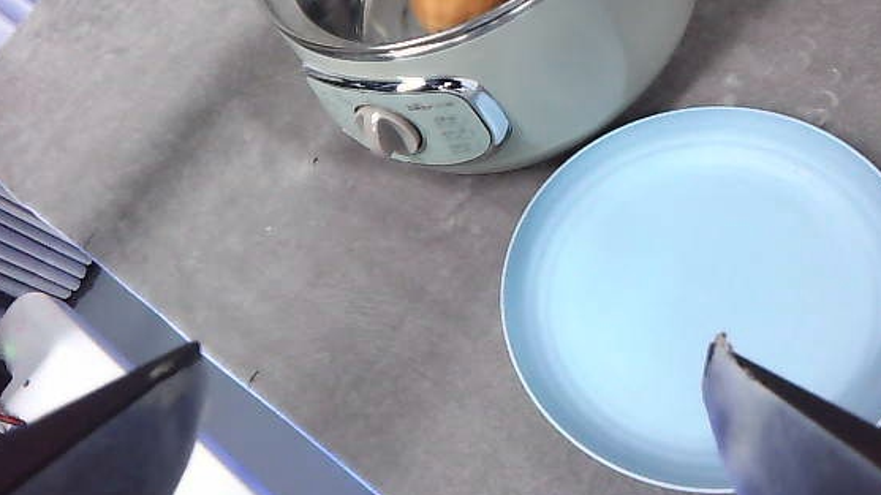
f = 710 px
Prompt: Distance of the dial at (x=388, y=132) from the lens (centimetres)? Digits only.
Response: 38.3

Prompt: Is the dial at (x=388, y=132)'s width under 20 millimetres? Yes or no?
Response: No

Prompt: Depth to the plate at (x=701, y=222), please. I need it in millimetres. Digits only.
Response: 383

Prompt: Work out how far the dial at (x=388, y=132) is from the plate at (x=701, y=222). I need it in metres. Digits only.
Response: 0.175

